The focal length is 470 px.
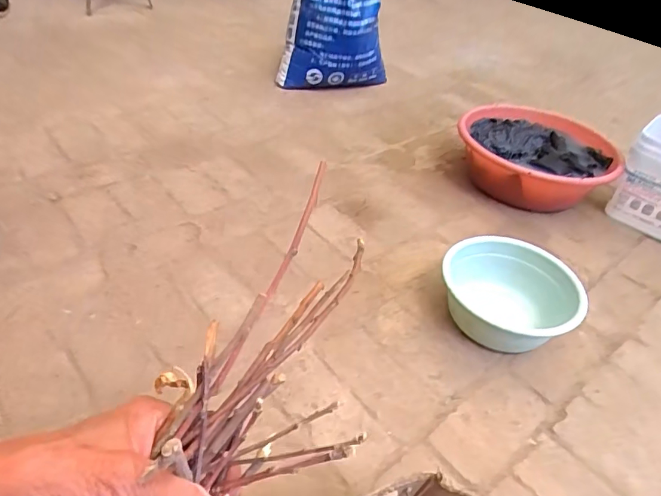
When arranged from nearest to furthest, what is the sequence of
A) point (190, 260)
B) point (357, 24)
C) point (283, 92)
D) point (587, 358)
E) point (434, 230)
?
point (587, 358) < point (190, 260) < point (434, 230) < point (357, 24) < point (283, 92)

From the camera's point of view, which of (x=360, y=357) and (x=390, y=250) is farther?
(x=390, y=250)

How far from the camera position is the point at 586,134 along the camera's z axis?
1341 millimetres

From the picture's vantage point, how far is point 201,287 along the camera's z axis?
3.219ft

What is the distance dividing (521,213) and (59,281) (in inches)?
44.02

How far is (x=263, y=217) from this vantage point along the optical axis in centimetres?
117.1

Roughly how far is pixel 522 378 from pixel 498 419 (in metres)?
0.11

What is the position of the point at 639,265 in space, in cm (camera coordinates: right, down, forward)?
(76.5, 4.4, 116.0)

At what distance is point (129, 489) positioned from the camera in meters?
0.22

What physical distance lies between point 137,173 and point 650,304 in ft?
4.24

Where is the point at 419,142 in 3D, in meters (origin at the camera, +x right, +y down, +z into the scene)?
(0.289, -0.343, 1.527)

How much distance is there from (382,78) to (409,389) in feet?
4.50

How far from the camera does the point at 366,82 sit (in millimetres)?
1818

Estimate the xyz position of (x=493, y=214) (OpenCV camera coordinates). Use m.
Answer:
(0.430, -0.089, 1.233)

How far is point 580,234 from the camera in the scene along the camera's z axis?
1.21 meters

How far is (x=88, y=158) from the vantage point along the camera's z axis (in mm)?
1392

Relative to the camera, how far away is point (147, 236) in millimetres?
1098

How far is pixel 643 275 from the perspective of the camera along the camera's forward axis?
113.4 cm

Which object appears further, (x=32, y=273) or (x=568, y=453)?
(x=32, y=273)

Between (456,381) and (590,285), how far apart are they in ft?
1.52

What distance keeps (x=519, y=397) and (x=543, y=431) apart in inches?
2.67

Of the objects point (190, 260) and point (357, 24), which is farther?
point (357, 24)

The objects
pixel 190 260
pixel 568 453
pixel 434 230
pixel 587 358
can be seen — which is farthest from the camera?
pixel 434 230
